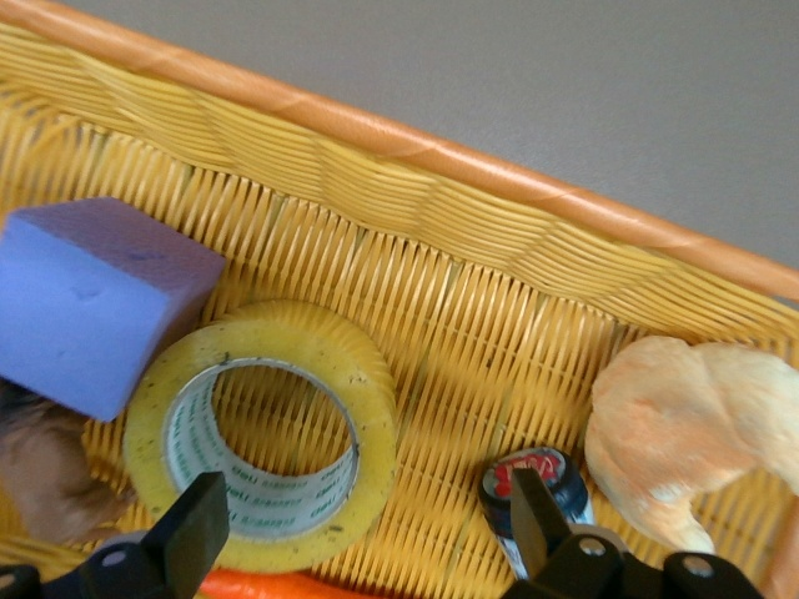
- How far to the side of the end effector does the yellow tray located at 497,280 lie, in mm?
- Around 56 millimeters to the right.
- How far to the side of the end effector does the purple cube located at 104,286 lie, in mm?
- Around 93 millimeters to the left.
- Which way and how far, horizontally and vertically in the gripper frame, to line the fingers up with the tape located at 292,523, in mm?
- Shift 36 millimeters to the left and 40 millimeters down.
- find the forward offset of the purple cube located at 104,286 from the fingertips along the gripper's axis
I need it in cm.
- 1.2 centimeters or so.
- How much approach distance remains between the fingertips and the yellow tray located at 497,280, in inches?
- About 2.8 inches.
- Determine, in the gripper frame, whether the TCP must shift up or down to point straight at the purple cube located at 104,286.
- Go up.
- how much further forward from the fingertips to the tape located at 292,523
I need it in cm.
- About 3.7 centimeters along the axis.
